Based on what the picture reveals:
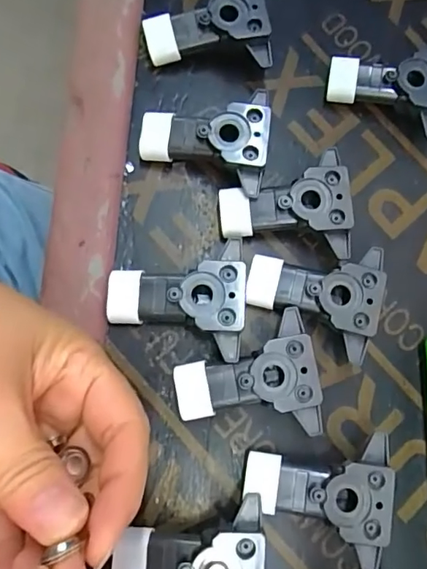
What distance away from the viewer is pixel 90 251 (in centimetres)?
24.0

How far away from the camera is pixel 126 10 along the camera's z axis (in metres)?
0.265

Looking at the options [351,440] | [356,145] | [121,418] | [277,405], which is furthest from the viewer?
[356,145]

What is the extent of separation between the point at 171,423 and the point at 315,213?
0.124 metres

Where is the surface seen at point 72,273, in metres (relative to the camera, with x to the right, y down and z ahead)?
(-0.067, -0.006, 0.239)

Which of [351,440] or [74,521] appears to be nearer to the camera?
[74,521]

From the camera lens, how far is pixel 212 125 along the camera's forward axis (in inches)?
9.43

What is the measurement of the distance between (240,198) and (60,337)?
11.1 cm

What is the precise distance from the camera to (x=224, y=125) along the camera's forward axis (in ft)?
0.788

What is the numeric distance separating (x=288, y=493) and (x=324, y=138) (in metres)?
0.186

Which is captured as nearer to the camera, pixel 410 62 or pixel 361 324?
pixel 361 324

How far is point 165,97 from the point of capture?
0.885 ft

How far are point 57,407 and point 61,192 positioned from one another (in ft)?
0.361

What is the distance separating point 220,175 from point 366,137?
0.088 meters

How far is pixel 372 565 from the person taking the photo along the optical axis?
0.214m

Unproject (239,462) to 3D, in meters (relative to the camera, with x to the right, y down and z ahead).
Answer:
(0.013, 0.085, 0.235)

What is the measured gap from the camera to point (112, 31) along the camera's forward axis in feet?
0.862

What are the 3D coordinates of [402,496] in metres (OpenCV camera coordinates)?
(0.095, 0.106, 0.238)

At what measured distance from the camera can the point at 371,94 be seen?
26.3 centimetres

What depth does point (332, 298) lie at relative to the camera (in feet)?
0.752

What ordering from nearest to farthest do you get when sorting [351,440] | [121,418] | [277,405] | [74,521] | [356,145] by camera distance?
1. [74,521]
2. [121,418]
3. [277,405]
4. [351,440]
5. [356,145]

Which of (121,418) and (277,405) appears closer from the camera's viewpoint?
(121,418)

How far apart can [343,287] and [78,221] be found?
133mm
